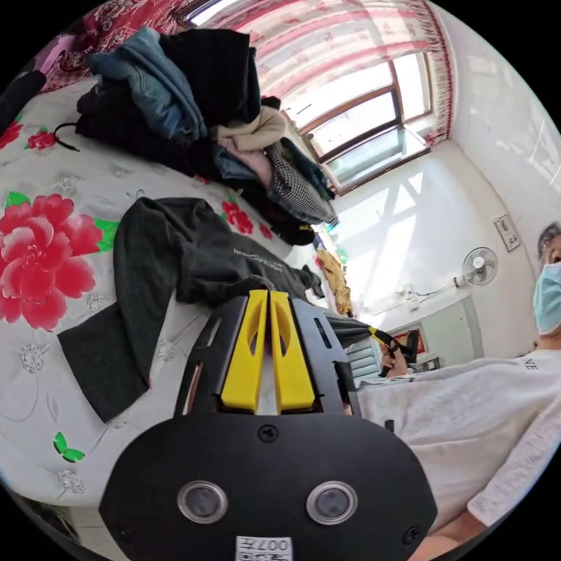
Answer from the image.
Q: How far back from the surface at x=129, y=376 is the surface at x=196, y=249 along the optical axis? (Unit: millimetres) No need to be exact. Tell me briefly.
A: By about 188 mm.
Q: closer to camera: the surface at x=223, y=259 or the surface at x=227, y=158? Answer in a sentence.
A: The surface at x=223, y=259 is the nearer one.
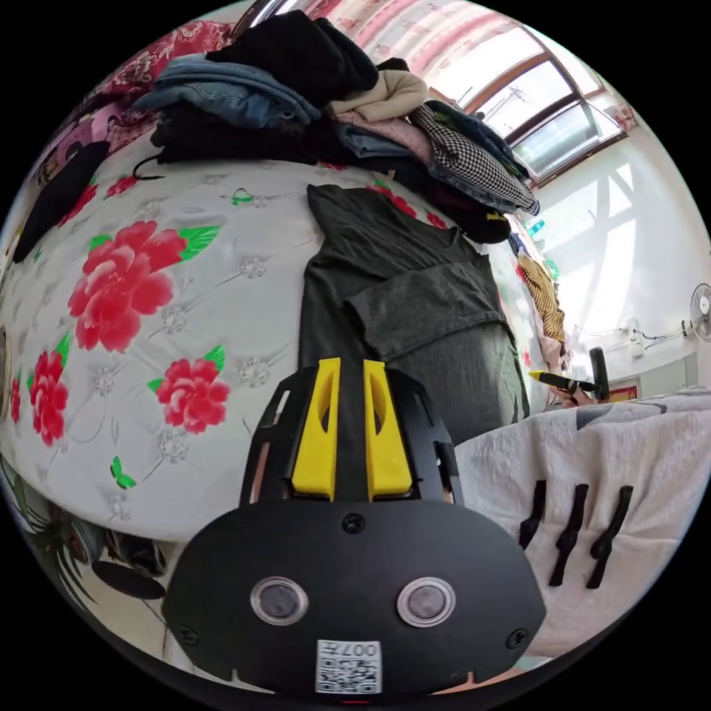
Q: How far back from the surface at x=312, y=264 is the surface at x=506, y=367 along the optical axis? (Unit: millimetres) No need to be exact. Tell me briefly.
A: By about 180 mm.
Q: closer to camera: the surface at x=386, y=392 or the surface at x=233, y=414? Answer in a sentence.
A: The surface at x=386, y=392 is the nearer one.
